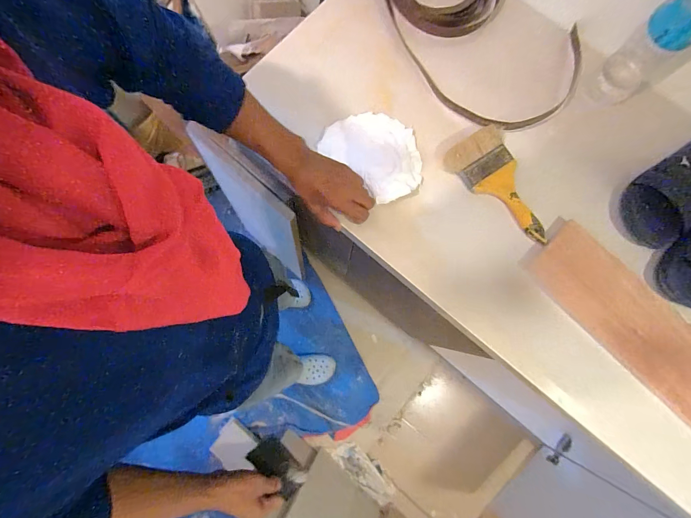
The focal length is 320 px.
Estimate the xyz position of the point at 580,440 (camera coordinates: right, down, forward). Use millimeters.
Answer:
(867, 668, 1186)

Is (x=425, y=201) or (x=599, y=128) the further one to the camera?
(x=599, y=128)

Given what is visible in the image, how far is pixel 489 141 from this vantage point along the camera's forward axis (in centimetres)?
57.6

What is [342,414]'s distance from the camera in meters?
1.302

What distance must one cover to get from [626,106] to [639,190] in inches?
6.71

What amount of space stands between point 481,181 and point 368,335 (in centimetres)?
92.7

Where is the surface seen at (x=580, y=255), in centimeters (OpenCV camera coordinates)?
(40.1, -0.6, 55.0)

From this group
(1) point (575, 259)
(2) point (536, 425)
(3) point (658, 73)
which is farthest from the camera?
(2) point (536, 425)

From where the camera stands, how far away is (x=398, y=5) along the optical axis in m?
0.619

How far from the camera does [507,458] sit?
4.303 feet

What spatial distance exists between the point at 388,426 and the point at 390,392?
0.468 ft

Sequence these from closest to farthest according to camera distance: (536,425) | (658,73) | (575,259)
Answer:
1. (575,259)
2. (658,73)
3. (536,425)

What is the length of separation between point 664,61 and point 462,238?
0.510m

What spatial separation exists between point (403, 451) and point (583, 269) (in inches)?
44.15

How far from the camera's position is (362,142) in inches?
22.79

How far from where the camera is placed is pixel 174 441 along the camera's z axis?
1.218 meters

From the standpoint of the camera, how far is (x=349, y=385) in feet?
4.348

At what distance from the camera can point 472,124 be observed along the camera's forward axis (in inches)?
23.32

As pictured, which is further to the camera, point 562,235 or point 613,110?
point 613,110

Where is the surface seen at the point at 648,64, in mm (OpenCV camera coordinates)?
(581, -371, 616)

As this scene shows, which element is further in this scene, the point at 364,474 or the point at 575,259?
the point at 364,474

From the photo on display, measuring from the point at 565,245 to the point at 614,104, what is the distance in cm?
32.3

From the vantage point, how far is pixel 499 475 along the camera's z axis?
1.297m
